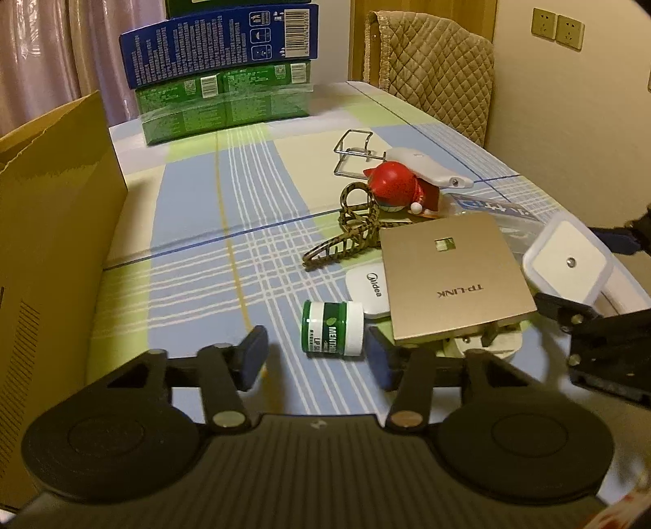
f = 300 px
> Could you estimate how far the white Midea remote located at column 368, row 291 is from the camera, in inches?
7.5 inches
> Which has more distance from the camera: the quilted chair located at column 435, row 77 or the gold TP-LINK panel located at column 452, row 277?
The quilted chair
> Check whether the small green-and-white balm jar located at column 332, row 330 lies at a greater depth than point column 462, row 129.
No
> Estimate the camera's range to the red figurine located at column 393, row 191. In inches, please.
9.7 inches
> Point column 333, row 186 closer than point column 359, row 347?
No
> At what distance from the camera does point column 387, row 320 appear, in inches?
7.6 inches
> How much distance separates the camera from point column 458, row 134, in inches?
16.9 inches
> Could you work out the distance between the small green-and-white balm jar located at column 332, row 330 and the red figurine located at column 393, row 191, in inches?
5.6 inches
